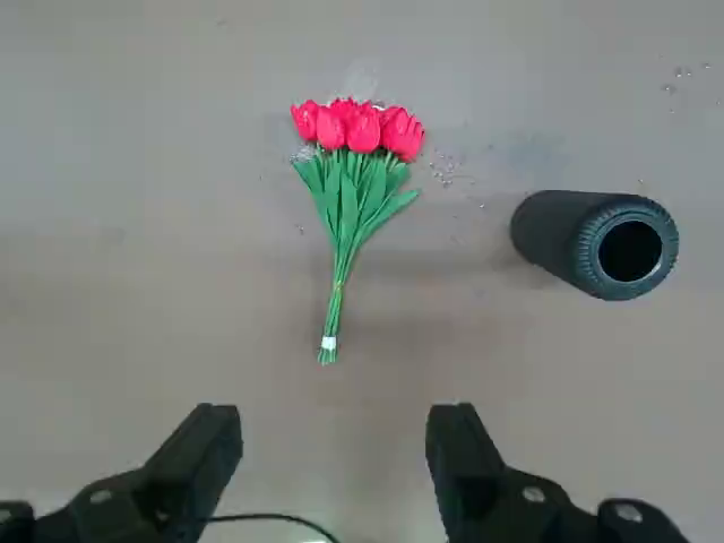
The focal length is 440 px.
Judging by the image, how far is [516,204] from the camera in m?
0.574

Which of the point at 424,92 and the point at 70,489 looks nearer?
the point at 424,92

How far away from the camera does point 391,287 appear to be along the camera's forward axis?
0.603 metres

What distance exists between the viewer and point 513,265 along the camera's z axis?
1.940 ft

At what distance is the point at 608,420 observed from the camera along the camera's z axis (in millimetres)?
638

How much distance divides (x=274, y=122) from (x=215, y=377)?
0.370m

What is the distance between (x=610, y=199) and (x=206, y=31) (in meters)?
0.500

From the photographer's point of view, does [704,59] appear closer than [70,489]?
Yes

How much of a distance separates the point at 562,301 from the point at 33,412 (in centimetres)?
80.2

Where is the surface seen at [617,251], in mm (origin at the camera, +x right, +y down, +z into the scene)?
(239, -23, 413)

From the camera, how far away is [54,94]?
1.839ft

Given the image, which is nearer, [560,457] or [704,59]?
[704,59]

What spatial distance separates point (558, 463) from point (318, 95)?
629mm

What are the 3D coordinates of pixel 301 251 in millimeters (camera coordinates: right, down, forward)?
(-87, -33, 596)

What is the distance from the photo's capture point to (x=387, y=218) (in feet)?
1.904

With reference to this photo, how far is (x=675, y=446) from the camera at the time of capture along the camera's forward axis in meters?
0.643

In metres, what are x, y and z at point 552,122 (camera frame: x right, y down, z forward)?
(0.236, -0.194, 0.550)

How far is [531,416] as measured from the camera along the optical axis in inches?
25.20

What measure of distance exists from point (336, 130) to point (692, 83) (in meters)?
0.443

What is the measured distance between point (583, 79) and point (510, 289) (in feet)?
0.911

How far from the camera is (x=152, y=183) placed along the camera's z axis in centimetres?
58.2
